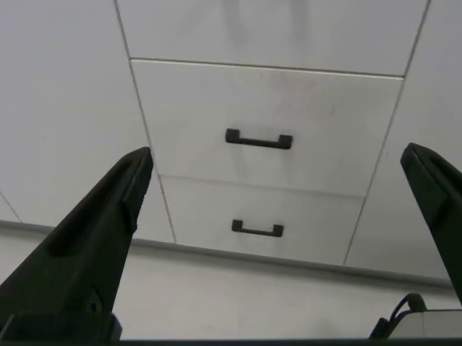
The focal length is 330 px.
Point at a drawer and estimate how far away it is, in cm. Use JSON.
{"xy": [336, 30], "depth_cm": 38.4}
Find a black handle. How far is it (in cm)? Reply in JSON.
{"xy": [282, 143], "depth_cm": 47.8}
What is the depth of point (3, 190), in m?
0.70
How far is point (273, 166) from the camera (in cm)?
53.2
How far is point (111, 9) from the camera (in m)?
0.41
